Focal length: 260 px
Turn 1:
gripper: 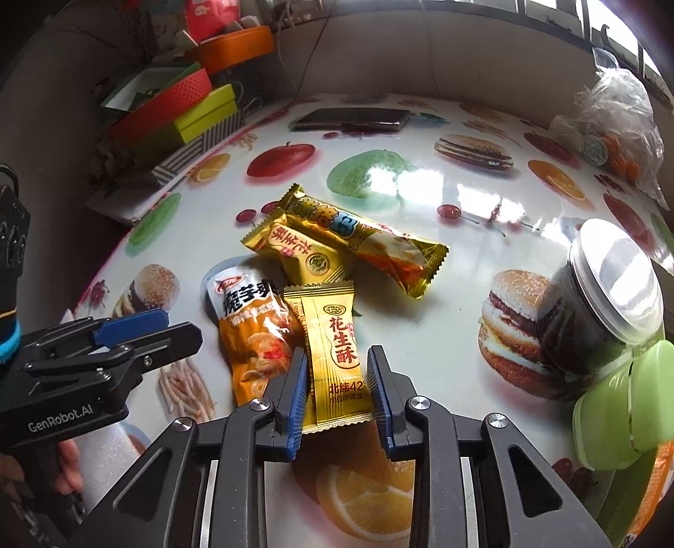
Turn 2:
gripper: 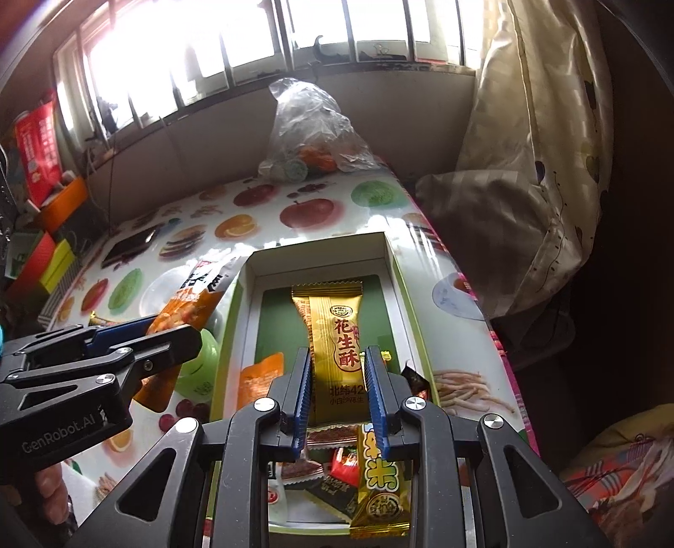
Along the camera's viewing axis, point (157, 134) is 450 mm out.
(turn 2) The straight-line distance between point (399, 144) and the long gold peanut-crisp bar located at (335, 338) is 582 mm.
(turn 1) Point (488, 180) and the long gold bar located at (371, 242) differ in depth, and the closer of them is the long gold bar located at (371, 242).
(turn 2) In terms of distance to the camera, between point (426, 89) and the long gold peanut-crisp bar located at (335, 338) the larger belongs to point (426, 89).
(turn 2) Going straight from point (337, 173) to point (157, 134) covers 483 mm.
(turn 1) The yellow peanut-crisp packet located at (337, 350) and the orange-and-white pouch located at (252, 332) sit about 54 mm from each other.
